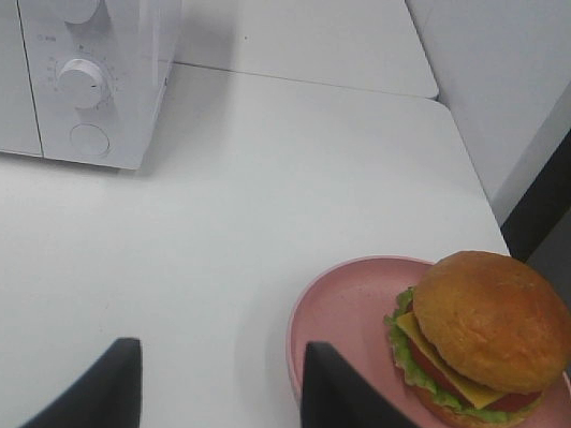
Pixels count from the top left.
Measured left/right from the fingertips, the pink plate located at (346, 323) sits 98 millimetres to the right.
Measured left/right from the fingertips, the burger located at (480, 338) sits 158 millimetres to the right.
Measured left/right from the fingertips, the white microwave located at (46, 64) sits 140 millimetres to the left.
